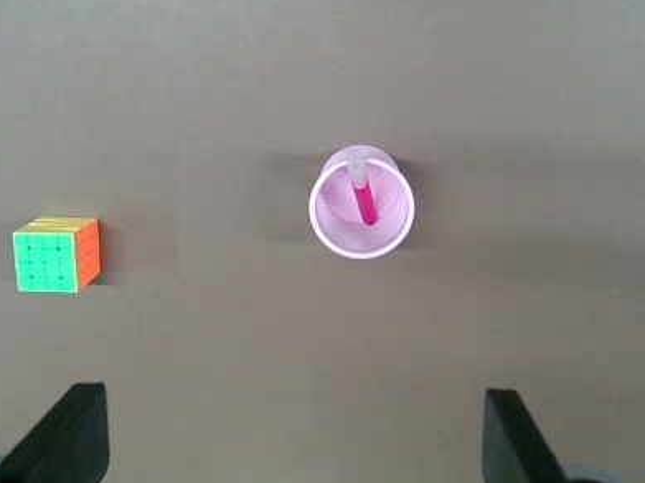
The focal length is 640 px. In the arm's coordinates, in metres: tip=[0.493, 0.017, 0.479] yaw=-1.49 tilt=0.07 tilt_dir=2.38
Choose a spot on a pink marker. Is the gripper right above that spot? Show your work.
Pink marker: at (355, 164)
Where the gripper would land: (352, 184)
Gap right in the image ≈ 0.005 m
Gap up in the image ≈ 0.026 m
Image right, in the arm's axes = (cos(yaw), sin(yaw)) = (cos(-1.49), sin(-1.49)) = (0.081, -0.997)
Image up, in the arm's axes = (-sin(yaw), cos(yaw)) = (0.997, 0.081)
Move = gap right × image right + gap up × image up = 0.005 × (0.081, -0.997) + 0.026 × (0.997, 0.081) = (0.026, -0.003) m
Target = tip + move = (0.493, 0.017) + (0.026, -0.003) = (0.519, 0.014) m
Length of the move = √(0.026² + (-0.003)²) = 0.026 m
Lined up (within 0.02 m)? 0.026 ≥ 0.02, so no
